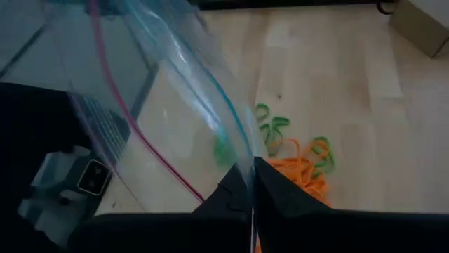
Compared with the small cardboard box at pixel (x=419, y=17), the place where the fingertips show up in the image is lower.
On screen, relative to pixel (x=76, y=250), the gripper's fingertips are higher.
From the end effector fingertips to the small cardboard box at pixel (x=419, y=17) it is 42.3 cm.
